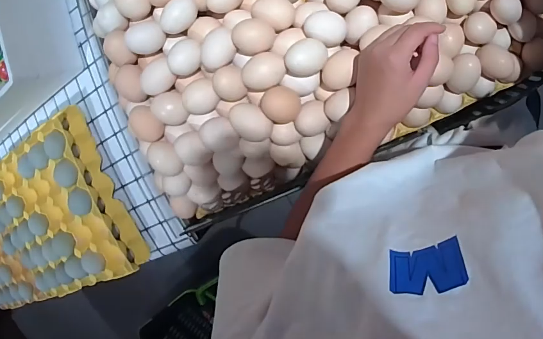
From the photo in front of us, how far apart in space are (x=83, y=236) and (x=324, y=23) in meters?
0.51

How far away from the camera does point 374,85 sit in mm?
360

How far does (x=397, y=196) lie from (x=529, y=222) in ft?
0.43

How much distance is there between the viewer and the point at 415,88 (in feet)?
1.20

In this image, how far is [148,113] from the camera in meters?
0.49

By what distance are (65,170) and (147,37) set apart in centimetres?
27.3

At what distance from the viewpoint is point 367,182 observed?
0.35 metres

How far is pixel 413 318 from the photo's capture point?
213mm

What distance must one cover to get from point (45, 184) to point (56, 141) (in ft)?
0.33

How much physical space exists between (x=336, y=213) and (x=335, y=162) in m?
0.10

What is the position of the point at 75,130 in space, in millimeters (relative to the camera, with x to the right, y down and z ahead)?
(-348, -52, 624)

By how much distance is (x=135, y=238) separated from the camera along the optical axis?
660mm

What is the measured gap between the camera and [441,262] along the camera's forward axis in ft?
0.81

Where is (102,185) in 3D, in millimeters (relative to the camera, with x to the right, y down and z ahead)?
(-298, 36, 643)

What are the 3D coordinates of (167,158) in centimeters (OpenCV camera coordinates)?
(-13.9, -1.1, 50.9)

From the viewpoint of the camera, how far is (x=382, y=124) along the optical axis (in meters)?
0.38

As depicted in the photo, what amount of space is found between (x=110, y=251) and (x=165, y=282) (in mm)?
1361

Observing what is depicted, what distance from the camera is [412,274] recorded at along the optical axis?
24.8 centimetres
